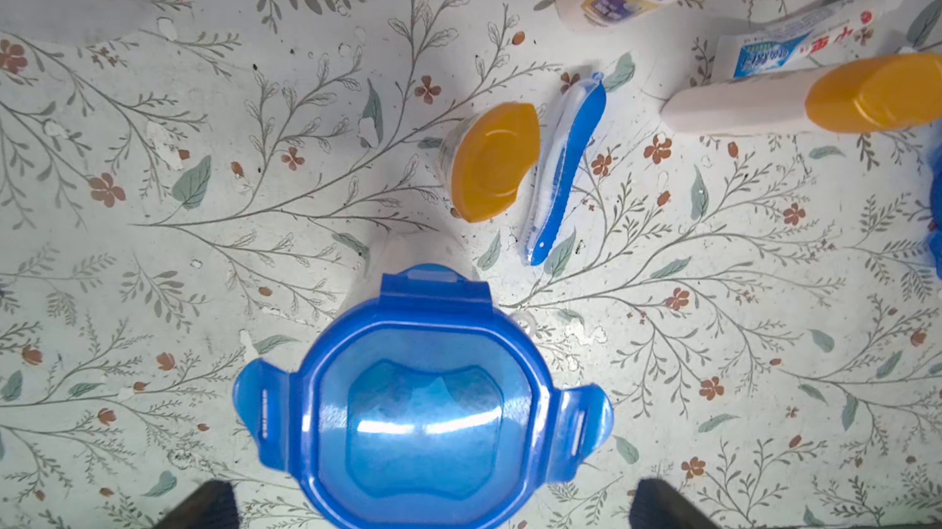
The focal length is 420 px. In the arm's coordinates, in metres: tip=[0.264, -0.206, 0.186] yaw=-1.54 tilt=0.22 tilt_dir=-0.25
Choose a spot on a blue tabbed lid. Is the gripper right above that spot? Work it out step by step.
Blue tabbed lid: pixel (423, 404)
Going straight down, the gripper lands at: (439, 416)
Gap right in the picture: about -0.004 m
Gap up in the picture: about 0.004 m
Picture right, in the arm's axes = (cos(yaw), sin(yaw)) = (cos(-1.54), sin(-1.54)) = (0.031, -1.000)
Picture up, in the arm's axes = (-sin(yaw), cos(yaw)) = (1.000, 0.031)
Move = gap right * picture right + gap up * picture up = -0.004 * (0.031, -1.000) + 0.004 * (1.000, 0.031) = (0.004, 0.004) m
New position = tip + move = (0.264, -0.206) + (0.004, 0.004) = (0.268, -0.202) m
Distance to move = sqrt(0.004^2 + 0.004^2) = 0.006 m
Lined up (within 0.02 m)? 0.006 < 0.02, so yes
